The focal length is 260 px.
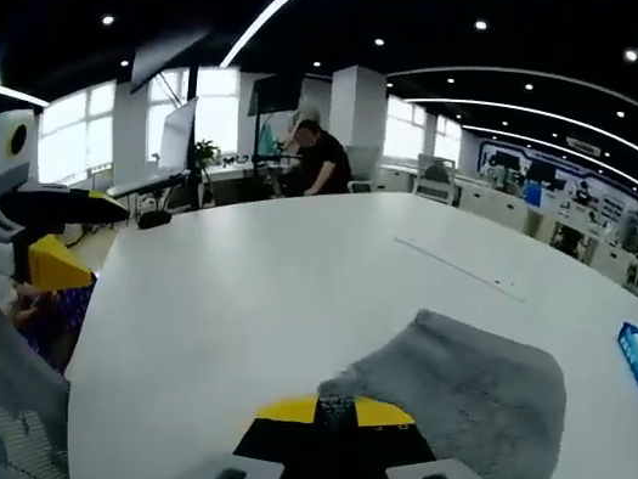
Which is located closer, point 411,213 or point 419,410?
point 419,410

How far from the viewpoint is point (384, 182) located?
3253 mm

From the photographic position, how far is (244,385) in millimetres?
173

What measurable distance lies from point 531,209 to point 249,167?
2.74m

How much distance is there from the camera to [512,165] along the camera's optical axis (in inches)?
163.23

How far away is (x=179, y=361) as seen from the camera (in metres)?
0.19

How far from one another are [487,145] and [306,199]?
23.243ft

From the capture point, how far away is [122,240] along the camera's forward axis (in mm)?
484

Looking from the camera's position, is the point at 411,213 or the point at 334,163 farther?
the point at 334,163

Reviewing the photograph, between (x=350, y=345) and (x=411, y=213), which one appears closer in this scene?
(x=350, y=345)

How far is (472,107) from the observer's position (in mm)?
4669

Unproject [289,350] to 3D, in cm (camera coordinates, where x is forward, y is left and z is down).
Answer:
(21.5, 2.7, 10.0)

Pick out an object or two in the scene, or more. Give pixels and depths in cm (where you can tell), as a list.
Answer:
- white table (235,293): 30.1 cm
- folded grey towel (466,396)

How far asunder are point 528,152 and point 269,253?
740.5 cm

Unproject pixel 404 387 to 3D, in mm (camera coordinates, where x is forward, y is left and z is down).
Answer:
(138, -55, 94)

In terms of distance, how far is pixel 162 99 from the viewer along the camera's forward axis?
119.21 inches

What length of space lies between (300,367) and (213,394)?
0.255 feet

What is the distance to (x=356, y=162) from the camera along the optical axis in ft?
7.62
